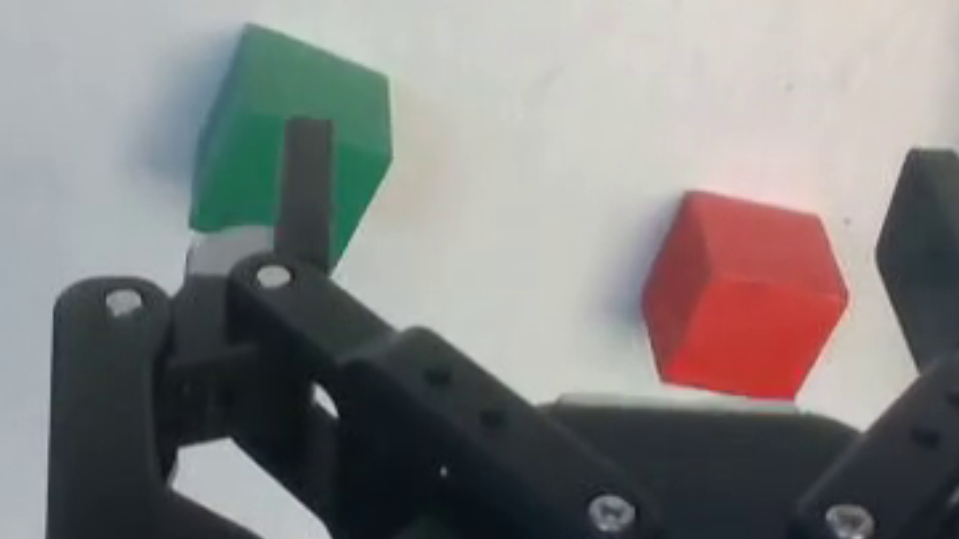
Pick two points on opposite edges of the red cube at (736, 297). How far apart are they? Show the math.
Actual size: about 7.0 cm
Endpoints: (649, 279), (839, 319)
Size in the image = sqrt((839 - 649)^2 + (319 - 279)^2) = 194 px
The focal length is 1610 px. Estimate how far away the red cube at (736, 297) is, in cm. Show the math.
Depth = focal length * actual size / size in the image = 1610 * 7.0 / 194 = 58.1 cm
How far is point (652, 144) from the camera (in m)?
0.551
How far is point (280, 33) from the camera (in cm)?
51.9
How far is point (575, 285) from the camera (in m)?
0.591
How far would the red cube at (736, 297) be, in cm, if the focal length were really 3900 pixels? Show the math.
Depth = focal length * actual size / size in the image = 3900 * 7.0 / 194 = 140.7 cm
